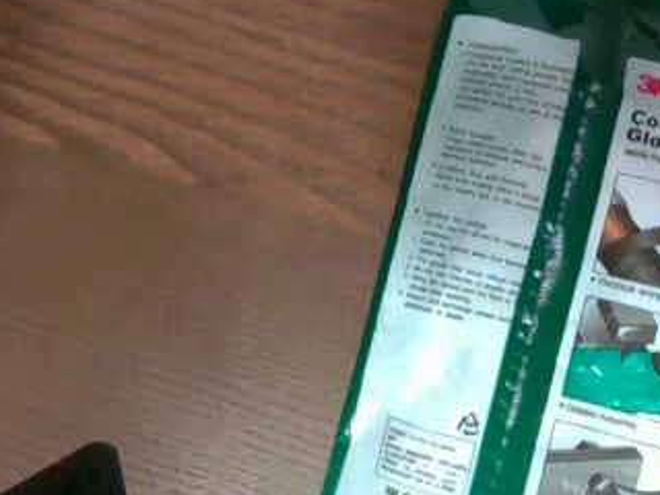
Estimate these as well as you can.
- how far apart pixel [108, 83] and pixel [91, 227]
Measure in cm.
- 6.1 cm
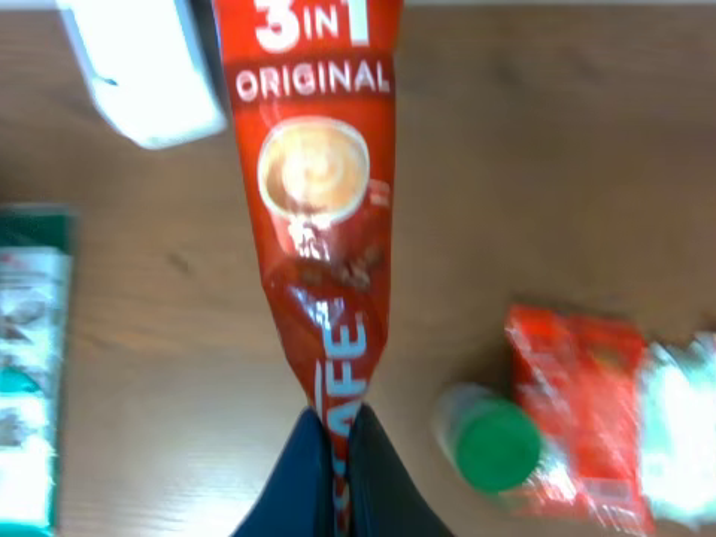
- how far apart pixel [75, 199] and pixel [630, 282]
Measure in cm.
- 52.8 cm
